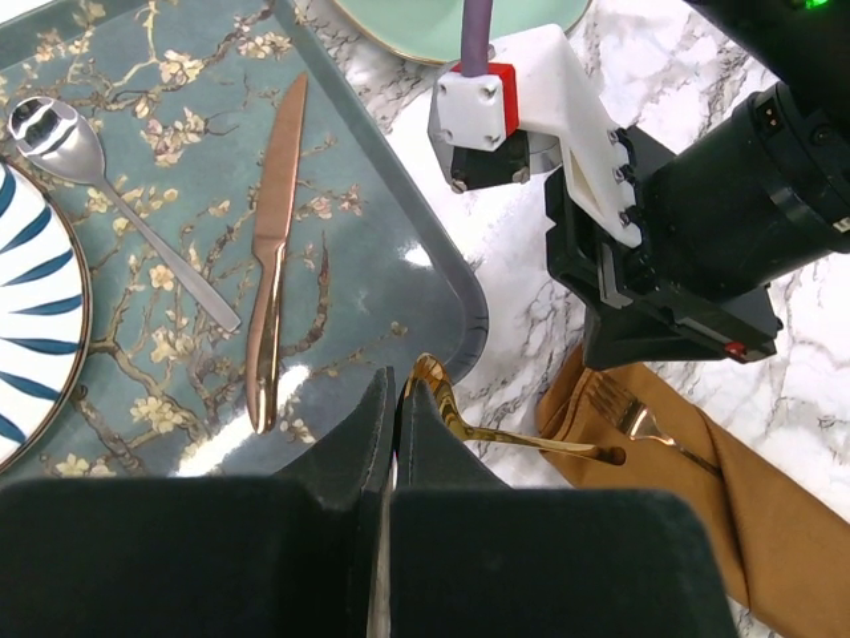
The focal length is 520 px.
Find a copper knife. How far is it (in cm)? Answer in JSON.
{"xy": [272, 218], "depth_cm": 30.7}
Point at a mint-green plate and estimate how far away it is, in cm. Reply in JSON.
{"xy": [420, 29], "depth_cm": 32.9}
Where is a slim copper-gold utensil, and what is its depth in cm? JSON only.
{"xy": [594, 452], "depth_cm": 30.3}
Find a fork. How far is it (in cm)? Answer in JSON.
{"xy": [612, 399], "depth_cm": 31.4}
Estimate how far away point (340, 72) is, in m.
0.31
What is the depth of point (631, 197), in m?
0.18
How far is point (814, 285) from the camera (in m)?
0.36
